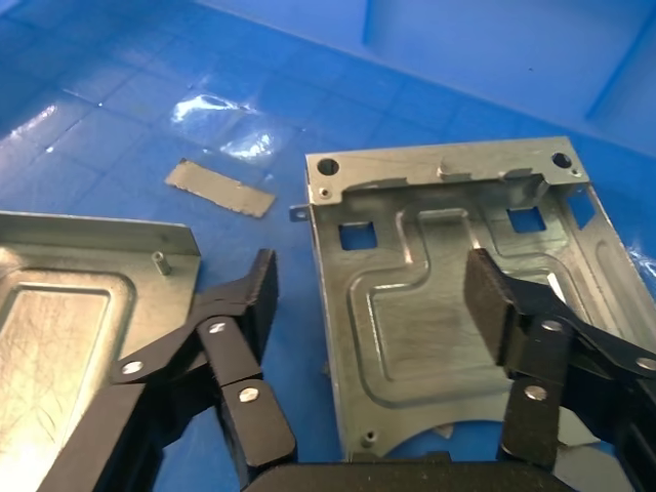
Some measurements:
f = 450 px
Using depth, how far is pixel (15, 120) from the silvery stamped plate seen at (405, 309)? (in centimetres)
~22.3 cm

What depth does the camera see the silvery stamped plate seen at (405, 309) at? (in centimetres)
~18.1 cm

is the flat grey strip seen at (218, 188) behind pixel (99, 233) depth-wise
yes

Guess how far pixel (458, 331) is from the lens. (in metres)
~0.176 m

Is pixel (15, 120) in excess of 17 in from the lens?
no

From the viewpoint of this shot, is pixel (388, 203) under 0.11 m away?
no

